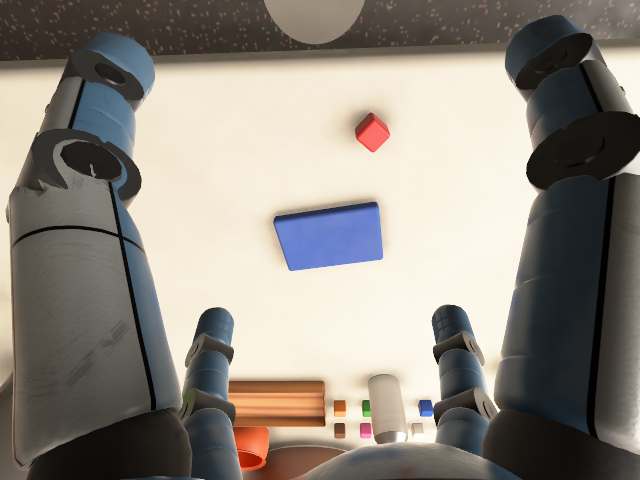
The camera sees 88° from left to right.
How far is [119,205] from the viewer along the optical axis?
0.060 m

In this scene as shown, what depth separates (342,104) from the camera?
15.14 inches

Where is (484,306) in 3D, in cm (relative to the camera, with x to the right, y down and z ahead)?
(29.7, 12.0, 60.2)

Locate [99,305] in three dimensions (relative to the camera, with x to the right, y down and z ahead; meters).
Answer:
(-0.031, 0.009, 0.047)

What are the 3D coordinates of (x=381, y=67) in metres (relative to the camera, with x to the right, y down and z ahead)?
(0.067, -0.187, 0.361)

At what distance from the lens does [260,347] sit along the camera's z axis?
2.266ft

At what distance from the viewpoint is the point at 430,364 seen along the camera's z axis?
72.3 cm

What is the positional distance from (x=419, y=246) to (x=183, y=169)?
0.357 meters

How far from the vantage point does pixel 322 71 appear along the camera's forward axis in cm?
36.4

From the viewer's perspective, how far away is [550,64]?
77 mm

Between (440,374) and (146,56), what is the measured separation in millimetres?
157

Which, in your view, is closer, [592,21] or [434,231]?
[434,231]

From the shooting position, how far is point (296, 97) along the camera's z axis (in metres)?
0.380

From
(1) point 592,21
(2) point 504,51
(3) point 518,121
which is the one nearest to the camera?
(2) point 504,51

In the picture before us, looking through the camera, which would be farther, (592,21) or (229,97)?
(592,21)

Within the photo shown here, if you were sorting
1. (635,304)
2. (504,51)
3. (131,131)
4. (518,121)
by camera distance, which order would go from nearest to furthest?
(635,304)
(131,131)
(504,51)
(518,121)

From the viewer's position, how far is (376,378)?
2.443 feet

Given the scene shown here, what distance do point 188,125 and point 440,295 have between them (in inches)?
18.70

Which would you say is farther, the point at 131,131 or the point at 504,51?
the point at 504,51

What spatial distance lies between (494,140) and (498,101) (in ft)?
0.155

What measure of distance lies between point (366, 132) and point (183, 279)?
39.2cm

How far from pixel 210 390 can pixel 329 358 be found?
618mm

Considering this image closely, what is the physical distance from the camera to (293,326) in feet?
2.117
